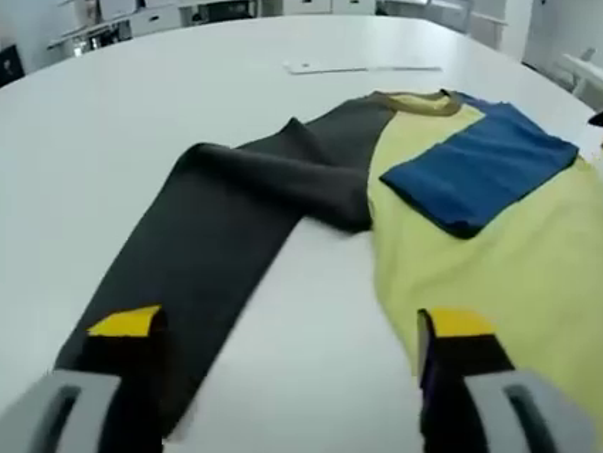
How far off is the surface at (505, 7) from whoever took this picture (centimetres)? 250.0 centimetres
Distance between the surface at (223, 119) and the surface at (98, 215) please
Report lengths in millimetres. 173 millimetres
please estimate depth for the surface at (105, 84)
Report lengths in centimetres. 43.7 centimetres
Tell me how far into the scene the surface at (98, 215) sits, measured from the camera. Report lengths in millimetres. 212 millimetres
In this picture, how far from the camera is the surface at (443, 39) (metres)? 0.693 metres
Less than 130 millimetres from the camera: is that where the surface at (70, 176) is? nope
